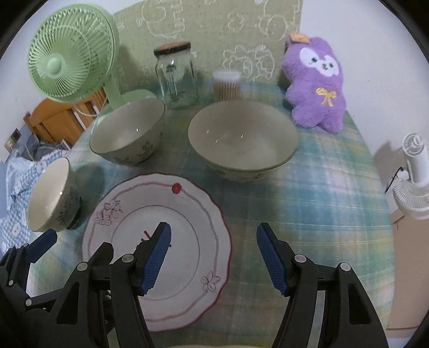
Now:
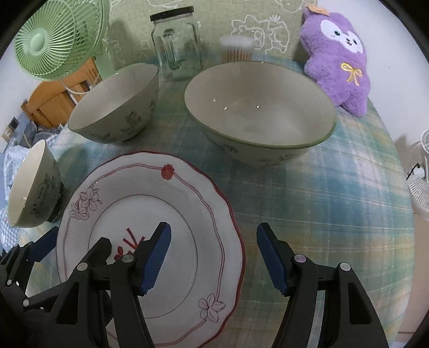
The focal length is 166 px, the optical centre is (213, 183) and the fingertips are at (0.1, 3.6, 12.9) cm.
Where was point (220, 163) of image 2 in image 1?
[213, 180]
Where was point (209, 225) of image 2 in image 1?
[208, 225]
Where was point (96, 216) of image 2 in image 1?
[117, 222]
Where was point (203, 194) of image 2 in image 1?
[203, 204]
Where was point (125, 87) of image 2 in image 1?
[139, 120]
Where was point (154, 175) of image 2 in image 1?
[165, 191]
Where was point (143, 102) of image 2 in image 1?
[155, 133]
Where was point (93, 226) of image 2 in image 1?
[114, 230]
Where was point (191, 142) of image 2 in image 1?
[192, 164]
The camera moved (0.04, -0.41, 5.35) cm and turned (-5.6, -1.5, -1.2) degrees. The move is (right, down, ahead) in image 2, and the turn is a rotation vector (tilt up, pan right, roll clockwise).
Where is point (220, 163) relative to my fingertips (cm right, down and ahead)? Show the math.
In image 1: (213, 180)
Lens distortion: small
Without the rotation = (213, 180) rotated by (5.6, 1.5, 1.2) degrees = (218, 164)
Disparity in x = 218 - 220 = -2 px, too small to triangulate
Estimated depth ≈ 16.3 cm
Right of the camera = (x - centre x) * depth / focal length = (220 - 213) * 16.3 / 166 = 0.7 cm
Down from the camera = (y - centre y) * depth / focal length = (163 - 183) * 16.3 / 166 = -2.0 cm
From the fingertips = (right, down, depth) - fingertips = (0.7, -2.0, 16.3) - (0.1, 3.6, 12.9) = (0.6, -5.6, 3.4) cm
If I closed now, would that point be between the fingertips? no
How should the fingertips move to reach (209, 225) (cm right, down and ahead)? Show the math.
In image 1: (208, 225)
Lens distortion: small
Without the rotation = (208, 225) rotated by (5.6, 1.5, 1.2) degrees = (212, 208)
Disparity in y = 208 - 225 = -17 px
Pixels from centre = 208 - 183 = 25 px
Depth = (focal length * move down - pixels from centre * move ahead) / disparity = (166 * (-0.41) - 25 * 5.35) / (-17) = (-68.06 - 133.75) / (-17) = -201.81 / (-17) = 11.9 cm
Right of the camera = (x - centre x) * depth / focal length = (209 - 213) * 11.9 / 166 = -0.3 cm
Down from the camera = (y - centre y) * depth / focal length = (225 - 183) * 11.9 / 166 = 3.0 cm
From the fingertips = (right, down, depth) - fingertips = (-0.3, 3.0, 11.9) - (0.1, 3.6, 12.9) = (-0.4, -0.6, -1.0) cm
If I closed now, would that point be between the fingertips? yes
